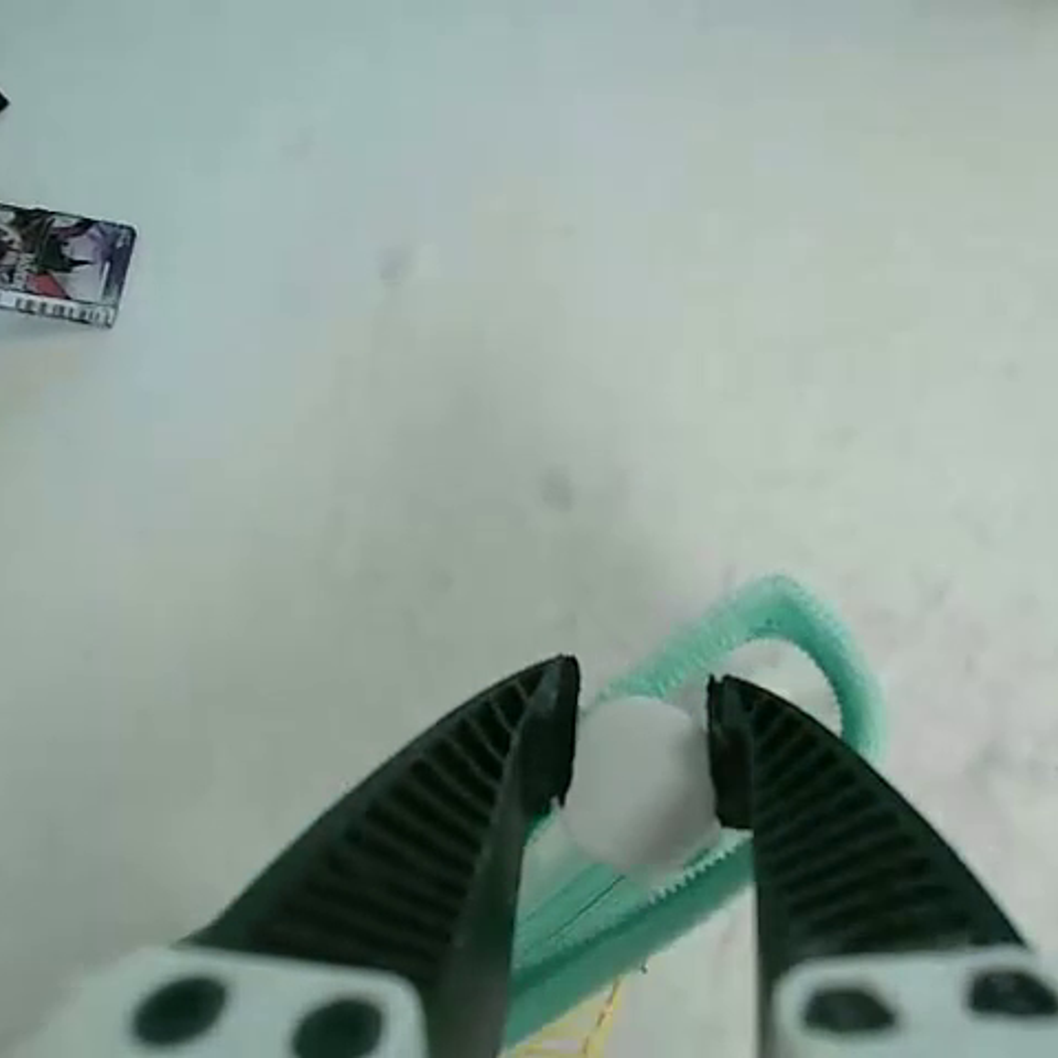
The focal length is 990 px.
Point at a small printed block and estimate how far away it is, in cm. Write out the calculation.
Location: (31, 263)
Edges: (22, 311), (41, 207)
Size in pixels = √((41 - 22)² + (311 - 207)²) = 106 px
Actual size ≈ 4.6 cm
Depth = focal length × actual size / size in pixels = 990 × 4.6 / 106 = 43.0 cm
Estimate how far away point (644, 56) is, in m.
0.411
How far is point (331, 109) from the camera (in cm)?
42.6
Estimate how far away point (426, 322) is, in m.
0.393
